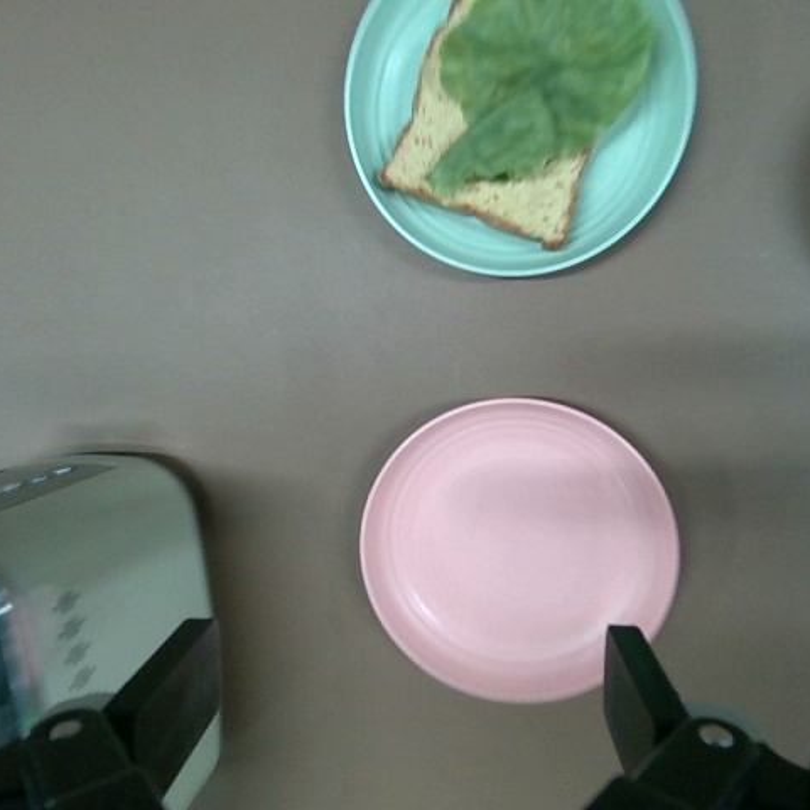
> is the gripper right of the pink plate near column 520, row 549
no
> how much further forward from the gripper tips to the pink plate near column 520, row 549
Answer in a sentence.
In the gripper's forward direction, the gap from the tips to the pink plate near column 520, row 549 measures 26.4 centimetres.
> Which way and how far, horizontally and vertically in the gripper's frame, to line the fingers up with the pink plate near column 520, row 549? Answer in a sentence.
To center the pink plate near column 520, row 549 on the tool axis, the gripper moves 5.4 centimetres to the right and 5.1 centimetres down.
